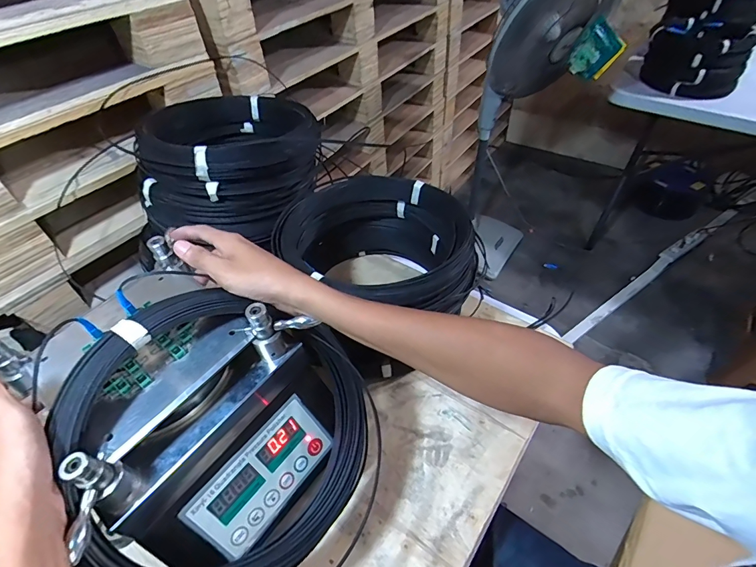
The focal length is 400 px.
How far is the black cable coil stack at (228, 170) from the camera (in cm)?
71.3
